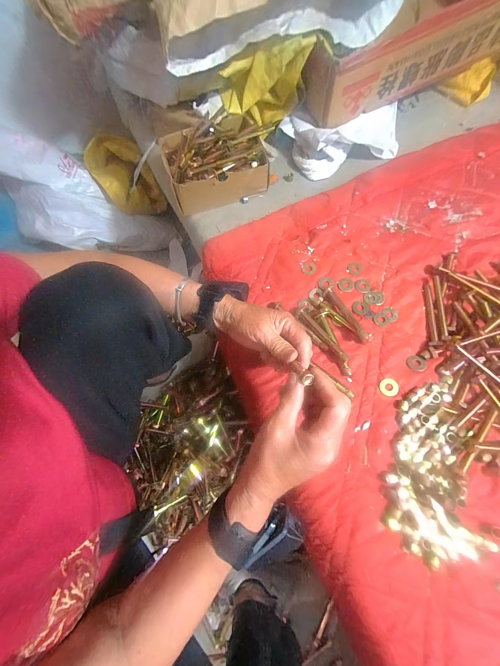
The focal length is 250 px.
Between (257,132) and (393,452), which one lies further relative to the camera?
(257,132)

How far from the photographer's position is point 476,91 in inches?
22.03

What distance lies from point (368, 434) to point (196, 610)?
10.28 inches

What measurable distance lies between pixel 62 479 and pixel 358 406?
351 mm

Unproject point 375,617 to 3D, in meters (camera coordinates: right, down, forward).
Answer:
(0.136, 0.307, 0.267)

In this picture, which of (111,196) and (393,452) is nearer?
(393,452)

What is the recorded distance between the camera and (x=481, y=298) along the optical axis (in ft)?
1.23

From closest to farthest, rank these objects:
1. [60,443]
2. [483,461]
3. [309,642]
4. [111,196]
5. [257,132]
[60,443] → [483,461] → [257,132] → [309,642] → [111,196]

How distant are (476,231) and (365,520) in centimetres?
49.1

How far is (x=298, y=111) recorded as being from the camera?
48.8 cm

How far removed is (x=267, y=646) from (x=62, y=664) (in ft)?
1.17

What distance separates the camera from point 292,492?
1.033 ft

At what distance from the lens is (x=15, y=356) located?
0.771ft

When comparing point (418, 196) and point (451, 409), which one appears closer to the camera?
point (451, 409)

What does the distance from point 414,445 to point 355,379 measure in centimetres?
10.6

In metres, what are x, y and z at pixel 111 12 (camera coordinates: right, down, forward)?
(-0.236, -0.546, 0.422)

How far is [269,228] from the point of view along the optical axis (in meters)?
0.46

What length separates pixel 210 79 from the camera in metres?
0.45

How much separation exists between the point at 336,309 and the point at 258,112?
45.9 cm

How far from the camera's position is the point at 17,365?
0.23 metres

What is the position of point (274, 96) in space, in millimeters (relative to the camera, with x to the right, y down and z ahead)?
(48, -461, 482)

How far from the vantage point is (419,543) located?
0.929 ft

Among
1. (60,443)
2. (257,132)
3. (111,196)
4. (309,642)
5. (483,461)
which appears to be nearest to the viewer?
(60,443)
